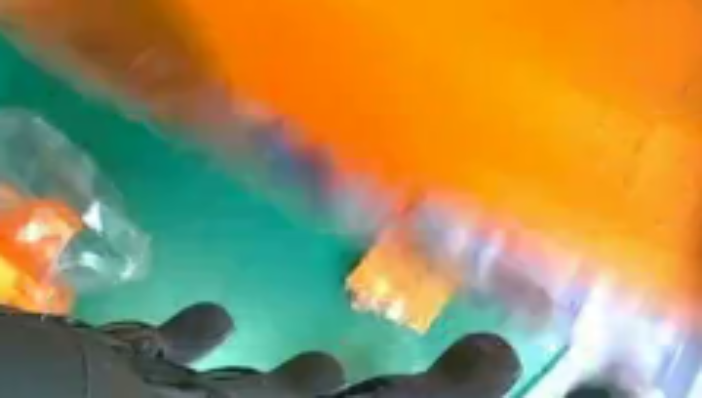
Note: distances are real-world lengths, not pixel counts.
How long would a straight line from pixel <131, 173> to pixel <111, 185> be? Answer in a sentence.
Pixel <131, 173> and pixel <111, 185> sit about 1.0 cm from each other.
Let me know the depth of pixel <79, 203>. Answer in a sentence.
The camera's distance to pixel <79, 203> comes out to 29.0 cm.
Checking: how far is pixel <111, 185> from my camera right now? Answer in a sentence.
Relative to the camera, pixel <111, 185> sits at a depth of 30.5 cm.
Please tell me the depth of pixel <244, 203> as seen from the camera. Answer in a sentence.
The distance between the lens and pixel <244, 203> is 35.9 cm.
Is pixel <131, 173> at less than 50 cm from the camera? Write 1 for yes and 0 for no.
1
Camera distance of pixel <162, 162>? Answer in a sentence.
The distance from the camera to pixel <162, 162> is 31.7 cm.
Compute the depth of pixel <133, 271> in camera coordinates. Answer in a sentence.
Pixel <133, 271> appears at a camera distance of 33.4 cm.
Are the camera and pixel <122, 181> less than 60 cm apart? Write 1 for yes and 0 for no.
1
